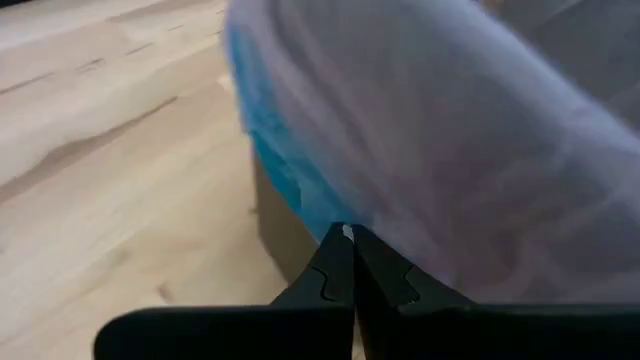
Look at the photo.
Query: depth from camera for pixel (x=304, y=259)
Result: Around 279 millimetres.
Query: Pixel (x=258, y=256) — depth?
Result: Around 269 millimetres.
Query: I'd like to know which is nearer the camera: pixel (x=72, y=328) or pixel (x=188, y=169).
Result: Pixel (x=72, y=328).
